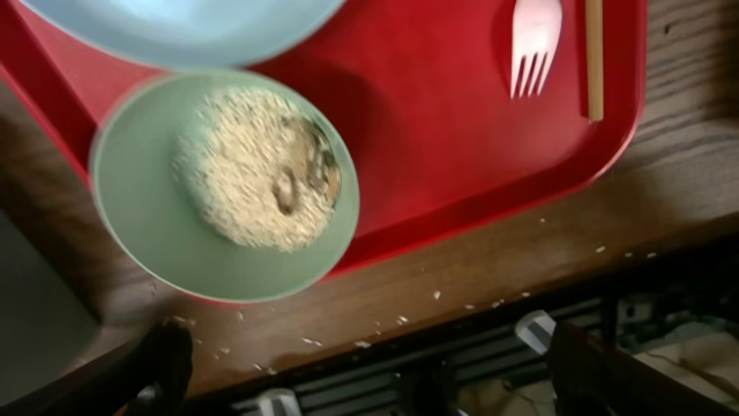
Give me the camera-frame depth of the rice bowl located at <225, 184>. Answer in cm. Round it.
21 cm

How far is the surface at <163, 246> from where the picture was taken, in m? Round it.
0.20 m

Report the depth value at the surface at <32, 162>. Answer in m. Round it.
0.20 m

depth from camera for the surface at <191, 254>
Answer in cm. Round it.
21 cm

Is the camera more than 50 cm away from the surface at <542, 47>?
No

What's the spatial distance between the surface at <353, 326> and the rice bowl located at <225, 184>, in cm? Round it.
14 cm

